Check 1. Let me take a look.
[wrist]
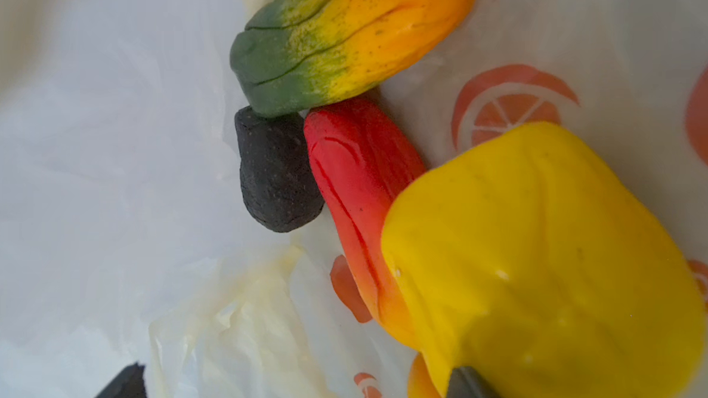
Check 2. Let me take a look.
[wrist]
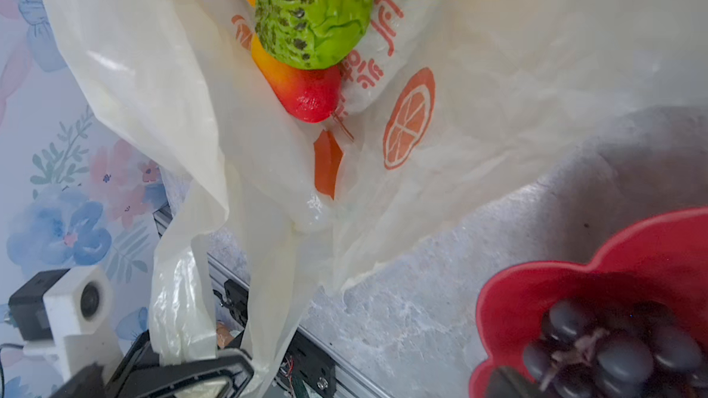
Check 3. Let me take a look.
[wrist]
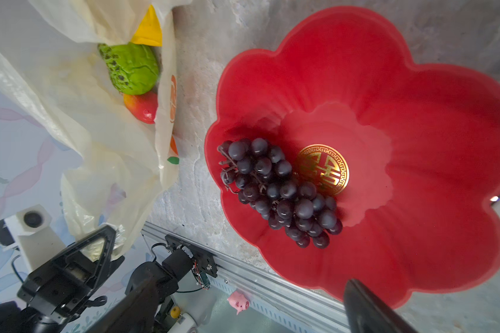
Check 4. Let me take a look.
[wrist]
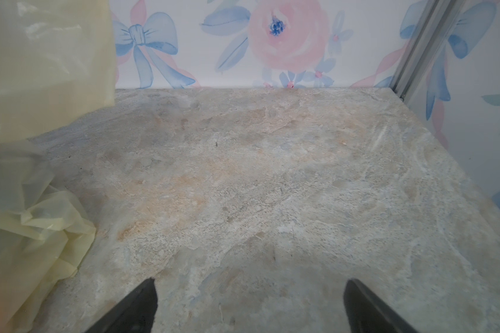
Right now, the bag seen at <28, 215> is seven inches from the gripper tips.
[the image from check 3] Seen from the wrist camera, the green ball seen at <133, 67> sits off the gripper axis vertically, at four inches up.
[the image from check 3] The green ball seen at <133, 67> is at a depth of eleven inches.
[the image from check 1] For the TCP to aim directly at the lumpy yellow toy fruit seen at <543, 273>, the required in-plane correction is two inches to the right and one inch up.
